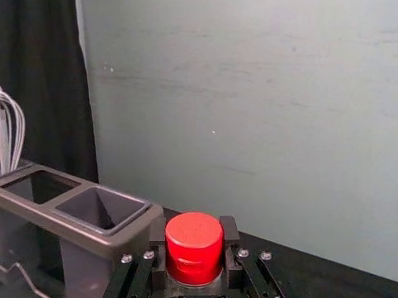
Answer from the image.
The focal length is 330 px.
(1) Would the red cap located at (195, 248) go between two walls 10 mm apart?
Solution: No.
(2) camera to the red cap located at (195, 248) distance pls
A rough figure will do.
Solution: 5 in.
